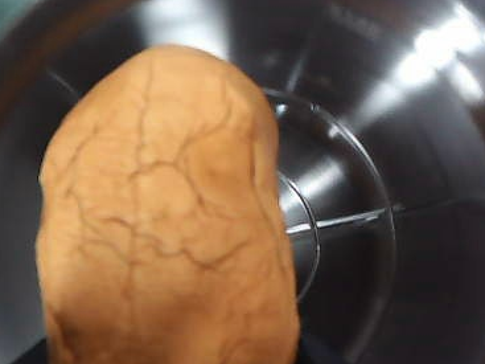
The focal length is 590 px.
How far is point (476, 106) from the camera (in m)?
0.148
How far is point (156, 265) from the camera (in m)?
0.100
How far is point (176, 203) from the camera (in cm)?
10.3
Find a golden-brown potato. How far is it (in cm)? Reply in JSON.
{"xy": [163, 273], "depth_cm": 9.9}
